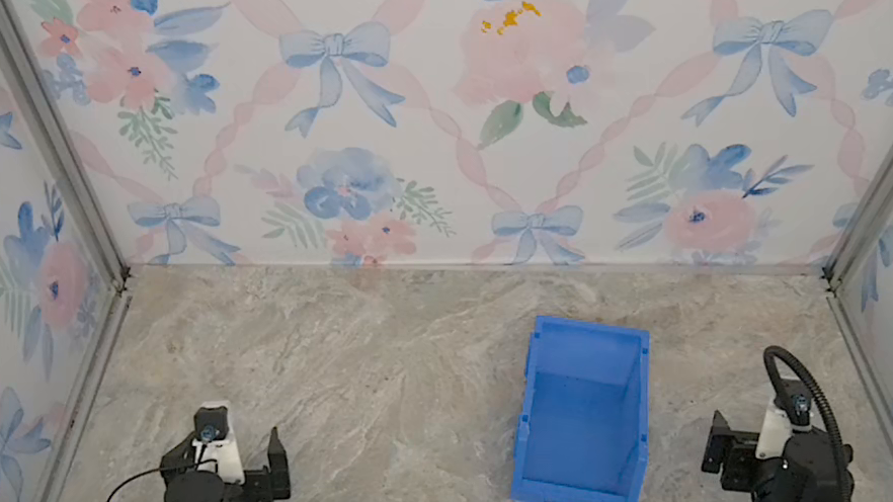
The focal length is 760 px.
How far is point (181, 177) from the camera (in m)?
1.131
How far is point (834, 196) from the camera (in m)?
1.144
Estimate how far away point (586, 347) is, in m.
1.156
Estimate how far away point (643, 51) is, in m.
0.976
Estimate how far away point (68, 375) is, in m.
1.139
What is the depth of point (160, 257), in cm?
124.5
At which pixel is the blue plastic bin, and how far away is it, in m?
(586, 400), 1.064 m
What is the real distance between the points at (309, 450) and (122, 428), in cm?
26.6
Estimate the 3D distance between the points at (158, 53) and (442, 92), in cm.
37.1
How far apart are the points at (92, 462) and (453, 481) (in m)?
0.483
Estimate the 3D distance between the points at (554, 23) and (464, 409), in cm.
51.7
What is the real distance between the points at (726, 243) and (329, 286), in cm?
64.5
